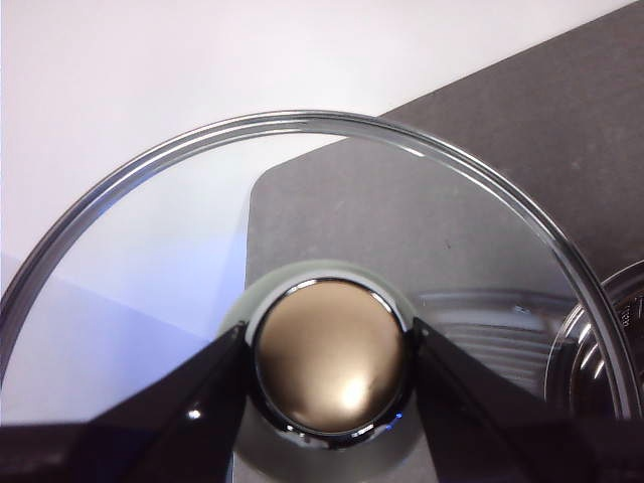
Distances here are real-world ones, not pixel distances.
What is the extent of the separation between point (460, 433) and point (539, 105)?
0.653 m

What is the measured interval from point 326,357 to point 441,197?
1.668 feet

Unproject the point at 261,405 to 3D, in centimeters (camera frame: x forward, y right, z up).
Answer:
(11.1, -1.7, -4.0)

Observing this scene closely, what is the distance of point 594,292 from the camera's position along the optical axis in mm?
168

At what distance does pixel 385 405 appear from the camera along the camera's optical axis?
0.108m

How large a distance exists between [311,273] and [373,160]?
1.858 feet

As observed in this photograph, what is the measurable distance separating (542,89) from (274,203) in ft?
1.440

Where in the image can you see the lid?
(152, 261)

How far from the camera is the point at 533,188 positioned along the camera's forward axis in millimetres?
590

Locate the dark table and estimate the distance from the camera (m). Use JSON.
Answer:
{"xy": [503, 131], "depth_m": 0.653}

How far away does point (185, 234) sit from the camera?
80.6cm

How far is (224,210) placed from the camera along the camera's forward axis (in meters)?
0.786

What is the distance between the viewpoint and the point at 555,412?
0.084 metres

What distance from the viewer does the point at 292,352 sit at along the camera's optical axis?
0.112 metres

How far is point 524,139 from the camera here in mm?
630

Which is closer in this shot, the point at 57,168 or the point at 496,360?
the point at 496,360

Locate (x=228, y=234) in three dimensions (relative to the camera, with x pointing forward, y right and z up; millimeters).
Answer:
(802, -177, 12)

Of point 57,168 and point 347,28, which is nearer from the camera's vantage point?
point 347,28
